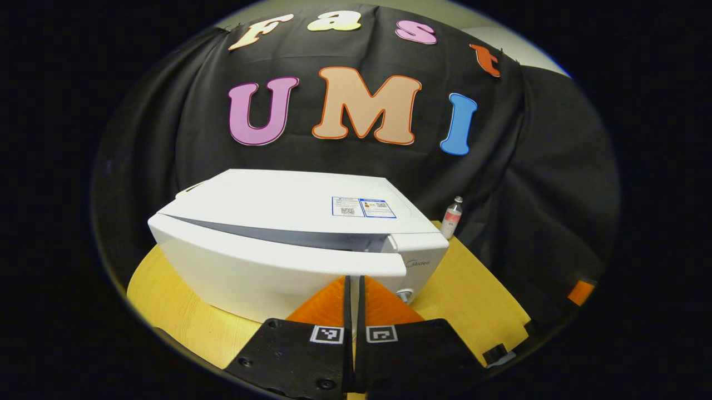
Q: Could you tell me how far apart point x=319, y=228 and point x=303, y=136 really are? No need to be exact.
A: Around 483 millimeters
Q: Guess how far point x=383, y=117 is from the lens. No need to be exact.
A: Around 519 millimeters
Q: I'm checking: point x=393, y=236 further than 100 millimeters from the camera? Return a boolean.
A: True
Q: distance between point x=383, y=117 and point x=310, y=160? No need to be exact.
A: Around 301 millimeters
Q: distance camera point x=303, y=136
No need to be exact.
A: Around 545 millimeters
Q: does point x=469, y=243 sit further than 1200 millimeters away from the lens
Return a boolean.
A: False
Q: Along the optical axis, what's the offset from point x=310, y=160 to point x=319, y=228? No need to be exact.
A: Around -406 millimeters
